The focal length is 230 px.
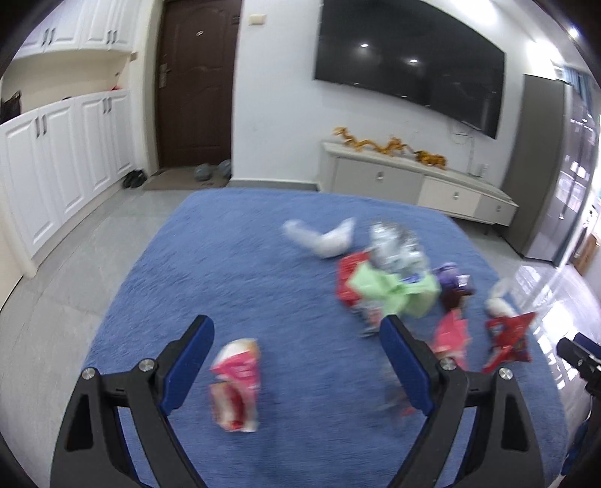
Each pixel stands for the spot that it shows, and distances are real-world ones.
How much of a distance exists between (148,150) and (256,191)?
6.735 feet

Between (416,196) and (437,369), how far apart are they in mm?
1524

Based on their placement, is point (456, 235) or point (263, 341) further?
point (456, 235)

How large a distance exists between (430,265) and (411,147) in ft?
4.82

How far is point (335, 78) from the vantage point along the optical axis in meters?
1.06

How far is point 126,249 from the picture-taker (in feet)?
3.07

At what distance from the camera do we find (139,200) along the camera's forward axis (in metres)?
1.31

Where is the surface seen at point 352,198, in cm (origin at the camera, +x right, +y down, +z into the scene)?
(10.4, -10.5, 42.9)

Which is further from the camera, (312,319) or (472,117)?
(472,117)

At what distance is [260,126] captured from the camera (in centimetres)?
132.2

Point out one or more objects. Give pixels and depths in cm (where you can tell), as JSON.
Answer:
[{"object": "green paper wad", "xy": [398, 291], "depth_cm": 20.7}, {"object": "blue rug", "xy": [244, 285], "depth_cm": 23.9}, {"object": "brown door", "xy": [195, 83], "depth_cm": 149.4}, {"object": "small pink-red wrapper", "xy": [237, 378], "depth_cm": 13.9}, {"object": "red snack bag", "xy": [509, 337]}]

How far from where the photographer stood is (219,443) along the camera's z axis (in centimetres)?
11.8

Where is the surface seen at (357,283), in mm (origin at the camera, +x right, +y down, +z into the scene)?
(56, 28, 209)

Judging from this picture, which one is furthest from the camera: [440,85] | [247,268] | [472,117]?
[472,117]

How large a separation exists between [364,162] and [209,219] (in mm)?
1112

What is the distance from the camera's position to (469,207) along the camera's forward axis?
1.39m

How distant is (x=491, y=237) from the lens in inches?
56.59

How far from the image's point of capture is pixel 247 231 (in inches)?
12.37
